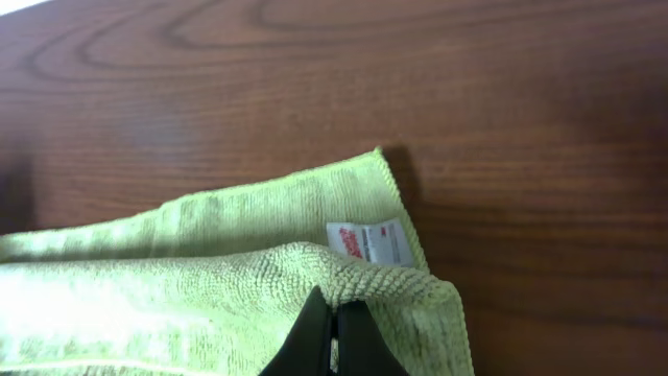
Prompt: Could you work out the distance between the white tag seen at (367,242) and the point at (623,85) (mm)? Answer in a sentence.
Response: The distance of the white tag seen at (367,242) from the point at (623,85) is about 132 millimeters.

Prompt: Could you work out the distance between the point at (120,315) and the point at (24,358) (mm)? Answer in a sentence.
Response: The distance of the point at (120,315) from the point at (24,358) is about 69 millimeters.

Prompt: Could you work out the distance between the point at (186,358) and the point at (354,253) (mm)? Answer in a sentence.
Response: The distance of the point at (186,358) from the point at (354,253) is about 93 millimeters.

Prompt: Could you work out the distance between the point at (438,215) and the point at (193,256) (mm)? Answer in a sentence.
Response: The distance of the point at (438,215) from the point at (193,256) is about 130 millimeters.

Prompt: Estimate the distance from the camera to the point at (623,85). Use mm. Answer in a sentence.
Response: The photo places the point at (623,85) at a depth of 147 millimeters.

